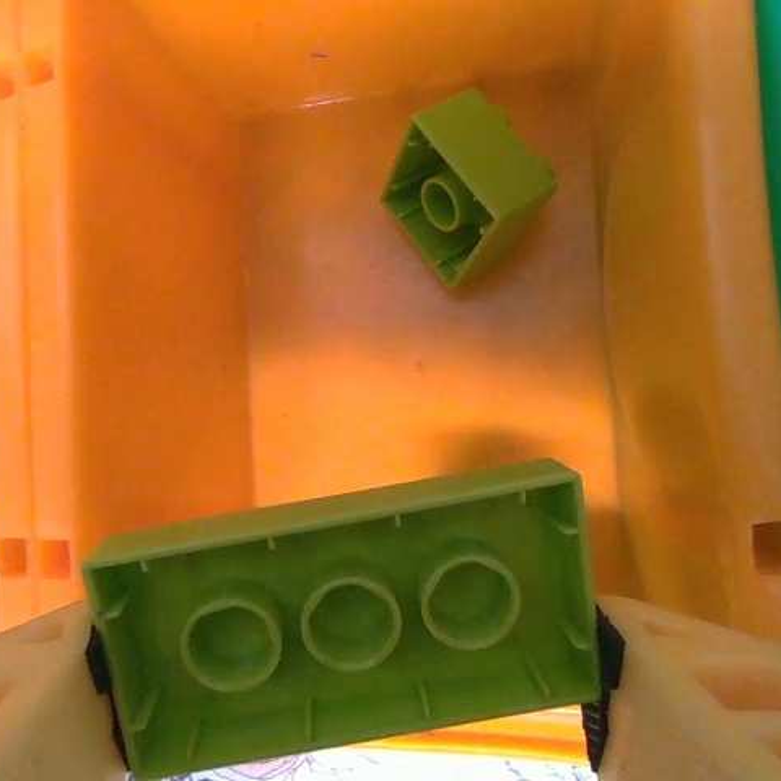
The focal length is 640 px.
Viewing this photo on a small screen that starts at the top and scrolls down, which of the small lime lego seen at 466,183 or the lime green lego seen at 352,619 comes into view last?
The lime green lego.
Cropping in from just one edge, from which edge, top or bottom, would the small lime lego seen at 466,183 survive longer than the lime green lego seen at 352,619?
Bottom.
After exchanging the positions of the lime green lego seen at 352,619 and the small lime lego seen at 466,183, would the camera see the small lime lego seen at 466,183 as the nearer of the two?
Yes.
